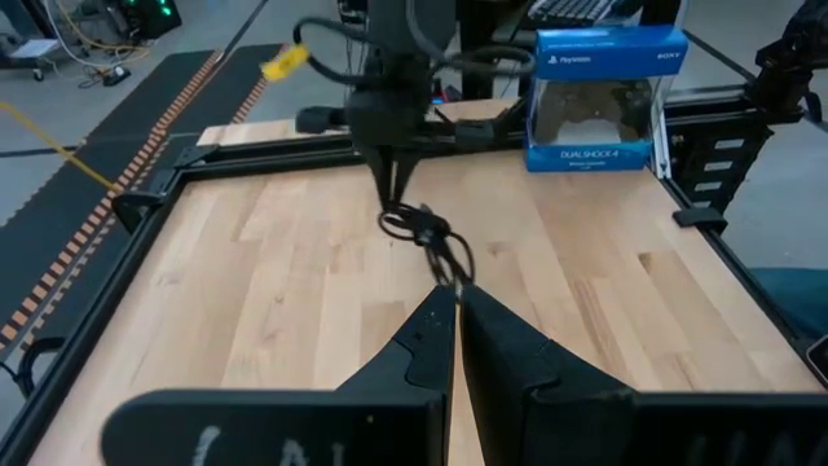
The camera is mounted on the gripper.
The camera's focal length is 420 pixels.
Input: Verify: width of the blue controller box > 10 cm? Return a boolean.
Output: true
Input: Estimate depth: the blue controller box. I need it in centimetres. Just the number.
Output: 51.3
